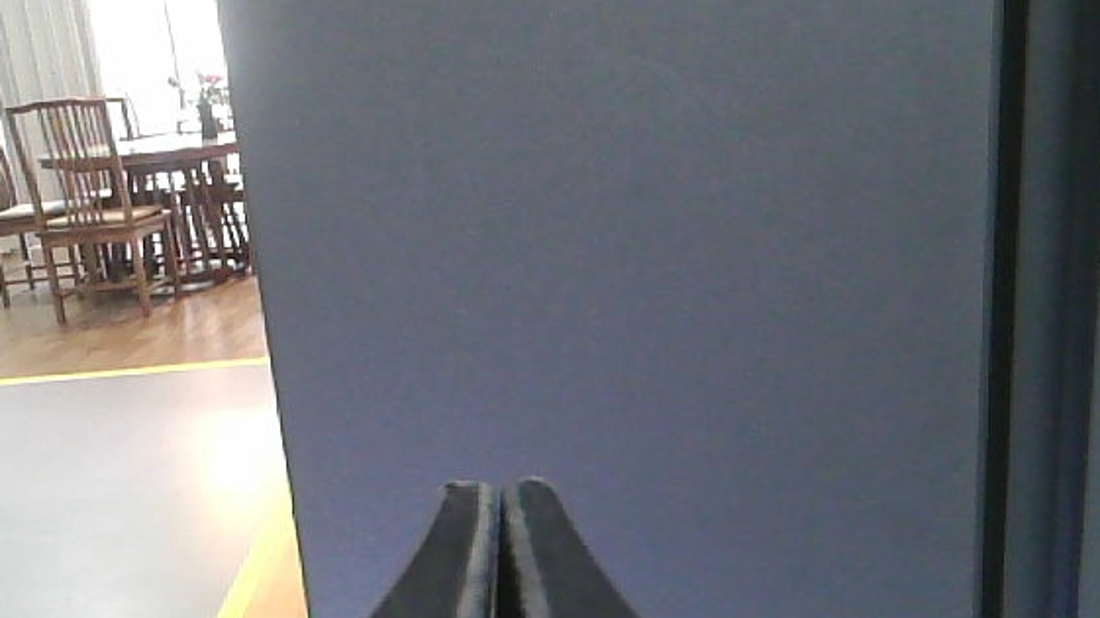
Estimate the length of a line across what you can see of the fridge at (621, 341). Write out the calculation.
Actual span ≈ 37.5 cm
Endpoints: (271, 341), (979, 341)
Span in the image = 979 − 271 = 708 px
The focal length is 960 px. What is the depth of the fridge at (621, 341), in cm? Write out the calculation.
Depth = focal length × actual span ÷ span in the image = 960 × 37.5 ÷ 708 = 50.8 cm
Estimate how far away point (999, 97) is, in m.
0.477
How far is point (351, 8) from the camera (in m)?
0.482
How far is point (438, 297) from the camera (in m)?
0.517
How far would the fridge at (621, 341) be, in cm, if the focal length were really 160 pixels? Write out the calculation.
Depth = focal length × actual span ÷ span in the image = 160 × 37.5 ÷ 708 = 8.5 cm
